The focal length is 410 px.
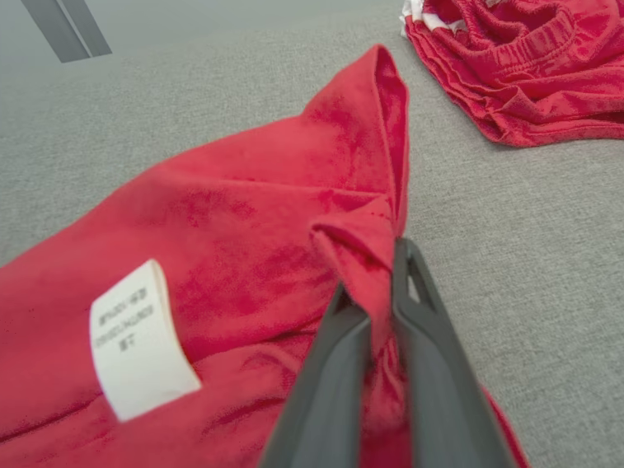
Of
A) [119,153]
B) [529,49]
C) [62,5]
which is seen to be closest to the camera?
[529,49]

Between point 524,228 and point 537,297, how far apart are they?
34 mm

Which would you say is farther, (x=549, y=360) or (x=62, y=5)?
(x=62, y=5)

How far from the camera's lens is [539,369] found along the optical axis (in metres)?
0.13

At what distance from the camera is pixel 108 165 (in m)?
0.24

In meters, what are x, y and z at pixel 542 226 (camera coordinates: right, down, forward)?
(0.102, -0.003, 0.168)

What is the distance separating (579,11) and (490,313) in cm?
18.9

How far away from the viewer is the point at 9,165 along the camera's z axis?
25.0cm

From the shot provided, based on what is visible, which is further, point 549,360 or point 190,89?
point 190,89

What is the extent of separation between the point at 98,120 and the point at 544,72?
266 millimetres

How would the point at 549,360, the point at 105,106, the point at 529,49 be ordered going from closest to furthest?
the point at 549,360 < the point at 529,49 < the point at 105,106

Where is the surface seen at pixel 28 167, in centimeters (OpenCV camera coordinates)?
(-15.8, -3.7, 24.6)

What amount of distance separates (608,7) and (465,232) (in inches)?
6.24

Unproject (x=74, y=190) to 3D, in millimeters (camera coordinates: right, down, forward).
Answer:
(-121, -23, 225)

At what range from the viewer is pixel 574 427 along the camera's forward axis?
0.398ft

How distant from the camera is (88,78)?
32.2cm

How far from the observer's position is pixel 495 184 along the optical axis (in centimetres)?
18.6

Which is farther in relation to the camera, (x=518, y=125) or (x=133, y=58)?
(x=133, y=58)

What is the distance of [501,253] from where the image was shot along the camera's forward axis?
163 millimetres

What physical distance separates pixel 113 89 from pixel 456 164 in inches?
9.54

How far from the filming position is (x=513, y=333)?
0.14 m

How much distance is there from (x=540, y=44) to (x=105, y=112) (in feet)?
0.87

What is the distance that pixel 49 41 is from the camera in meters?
0.63
